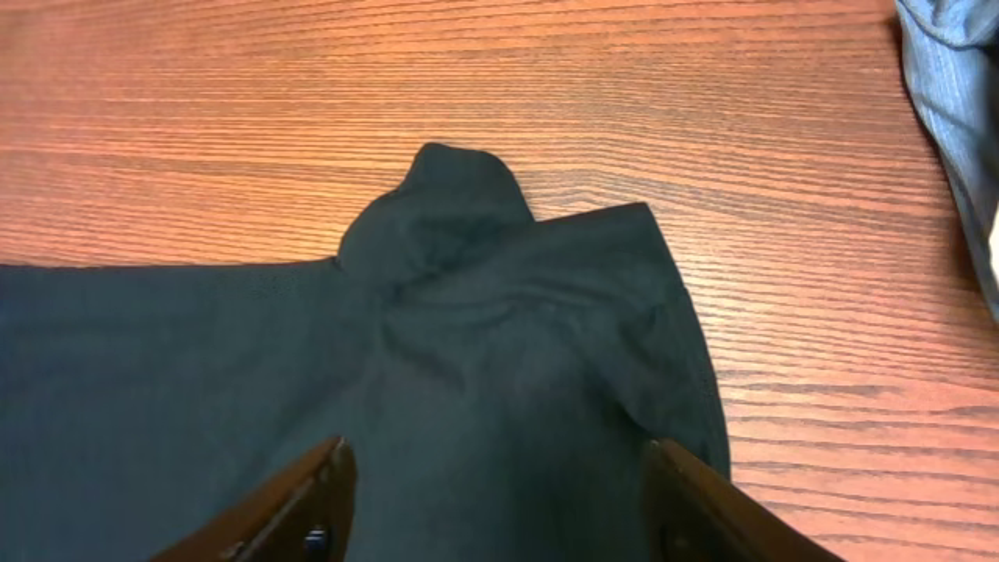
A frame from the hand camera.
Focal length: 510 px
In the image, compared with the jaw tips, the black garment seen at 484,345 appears higher.
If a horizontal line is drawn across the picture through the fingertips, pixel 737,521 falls below it.
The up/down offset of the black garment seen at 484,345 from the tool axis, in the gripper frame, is 8 centimetres down.
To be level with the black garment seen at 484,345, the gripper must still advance 17 centimetres.
